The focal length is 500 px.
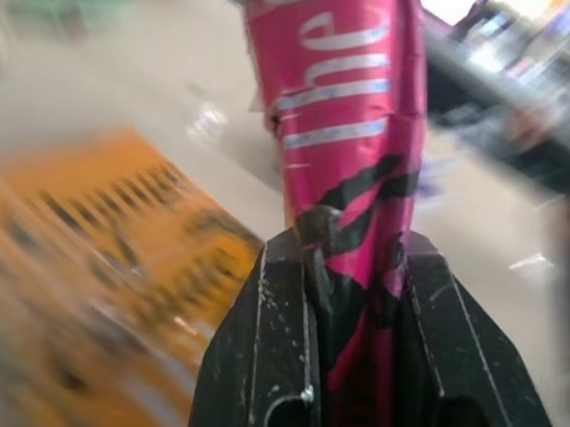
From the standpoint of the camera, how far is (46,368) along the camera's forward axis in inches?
7.76

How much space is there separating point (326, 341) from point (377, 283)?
0.41 inches

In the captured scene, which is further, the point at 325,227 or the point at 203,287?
the point at 203,287

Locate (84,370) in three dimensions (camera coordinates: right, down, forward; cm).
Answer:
(-8.2, 6.4, 20.3)

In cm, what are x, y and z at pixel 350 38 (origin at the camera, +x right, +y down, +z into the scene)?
(0.9, -2.5, 7.2)

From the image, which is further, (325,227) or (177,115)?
(177,115)

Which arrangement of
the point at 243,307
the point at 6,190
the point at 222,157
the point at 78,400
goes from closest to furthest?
the point at 243,307
the point at 78,400
the point at 6,190
the point at 222,157

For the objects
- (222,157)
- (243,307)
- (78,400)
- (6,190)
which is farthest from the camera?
(222,157)

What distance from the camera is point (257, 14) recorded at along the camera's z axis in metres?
0.078

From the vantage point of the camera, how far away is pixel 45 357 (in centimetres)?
20.0

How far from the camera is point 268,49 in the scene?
0.077m

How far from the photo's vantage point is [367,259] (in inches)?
2.65

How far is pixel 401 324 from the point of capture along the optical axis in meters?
0.067

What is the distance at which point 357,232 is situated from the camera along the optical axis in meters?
0.067

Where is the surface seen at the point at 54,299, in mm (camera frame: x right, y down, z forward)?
(-102, 38, 221)

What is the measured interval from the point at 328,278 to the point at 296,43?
0.116ft

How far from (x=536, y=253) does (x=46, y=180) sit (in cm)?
60.4

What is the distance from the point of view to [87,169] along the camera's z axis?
0.960ft

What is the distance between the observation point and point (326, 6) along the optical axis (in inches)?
2.86

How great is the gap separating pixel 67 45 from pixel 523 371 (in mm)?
465

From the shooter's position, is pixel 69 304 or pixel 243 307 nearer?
pixel 243 307

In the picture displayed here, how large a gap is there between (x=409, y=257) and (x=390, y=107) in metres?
0.022
